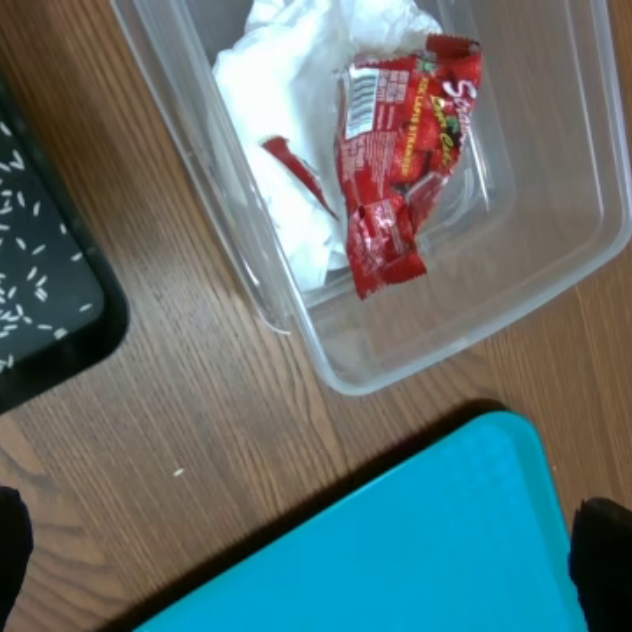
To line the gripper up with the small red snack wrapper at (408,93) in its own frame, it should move 49 millimetres right and 49 millimetres up.
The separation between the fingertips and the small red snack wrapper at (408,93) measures 226 millimetres.
